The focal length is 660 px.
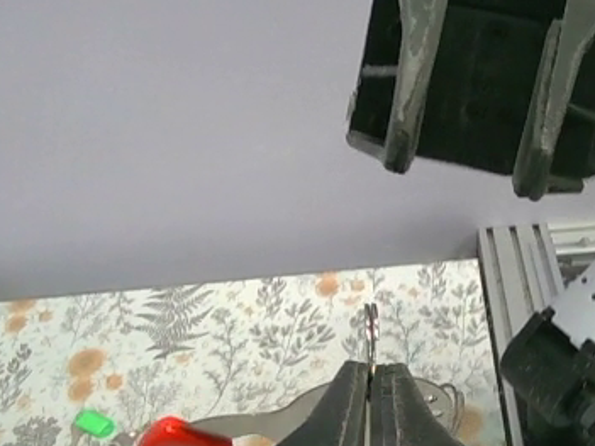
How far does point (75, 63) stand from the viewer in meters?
0.759

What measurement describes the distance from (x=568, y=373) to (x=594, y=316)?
5.0cm

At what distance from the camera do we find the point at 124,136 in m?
0.811

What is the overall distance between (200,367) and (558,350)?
1.374ft

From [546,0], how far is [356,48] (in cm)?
51.9

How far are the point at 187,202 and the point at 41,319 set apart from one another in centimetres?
24.6

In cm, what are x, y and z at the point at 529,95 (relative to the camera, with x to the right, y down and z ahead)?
(7.7, -4.2, 21.5)

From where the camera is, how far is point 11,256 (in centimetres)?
94.7

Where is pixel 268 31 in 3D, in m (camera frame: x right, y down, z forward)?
(-0.028, -0.197, 0.716)

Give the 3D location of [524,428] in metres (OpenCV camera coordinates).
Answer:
(0.220, 0.198, 0.603)

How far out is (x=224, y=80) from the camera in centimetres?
75.5

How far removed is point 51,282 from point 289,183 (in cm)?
38.6

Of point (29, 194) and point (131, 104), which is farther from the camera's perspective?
point (29, 194)

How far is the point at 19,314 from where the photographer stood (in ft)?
2.971

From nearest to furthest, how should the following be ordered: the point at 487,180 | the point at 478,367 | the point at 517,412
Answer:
1. the point at 517,412
2. the point at 478,367
3. the point at 487,180

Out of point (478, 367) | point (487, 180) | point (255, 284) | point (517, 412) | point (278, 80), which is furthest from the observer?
point (255, 284)

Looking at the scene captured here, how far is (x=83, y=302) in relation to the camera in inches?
35.31

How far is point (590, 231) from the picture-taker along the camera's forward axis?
814 mm

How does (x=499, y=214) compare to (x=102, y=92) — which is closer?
(x=102, y=92)

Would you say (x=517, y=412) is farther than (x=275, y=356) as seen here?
No

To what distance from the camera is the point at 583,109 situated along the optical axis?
200 mm

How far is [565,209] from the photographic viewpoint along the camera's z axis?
82.4cm

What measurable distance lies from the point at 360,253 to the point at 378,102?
2.236 ft
